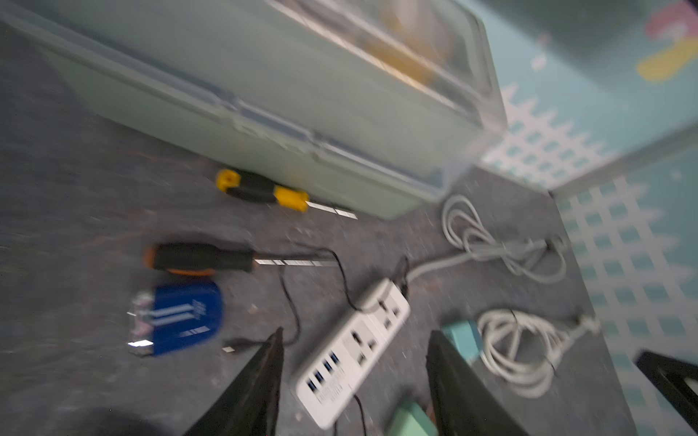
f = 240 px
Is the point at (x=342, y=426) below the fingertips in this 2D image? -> Yes.
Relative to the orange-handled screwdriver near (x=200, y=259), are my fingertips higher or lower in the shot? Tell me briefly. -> In the shot, the fingertips appear lower than the orange-handled screwdriver near (x=200, y=259).
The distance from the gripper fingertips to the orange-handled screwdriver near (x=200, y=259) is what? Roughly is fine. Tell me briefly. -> Close to 212 mm.
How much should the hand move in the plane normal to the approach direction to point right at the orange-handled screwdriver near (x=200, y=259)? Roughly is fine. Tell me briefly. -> Shift 151 mm left and 61 mm down.
